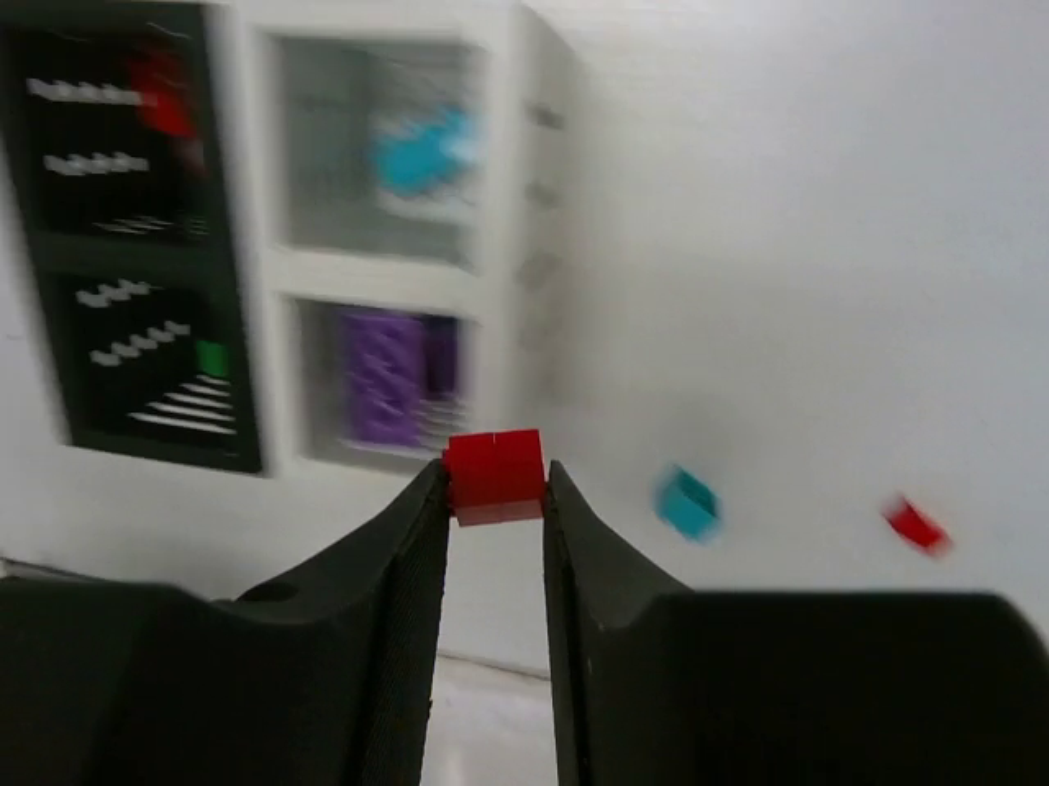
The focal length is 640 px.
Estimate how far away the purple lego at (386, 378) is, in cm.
29.4
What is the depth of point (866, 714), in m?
0.03
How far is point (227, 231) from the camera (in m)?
0.25
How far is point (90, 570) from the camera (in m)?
0.53
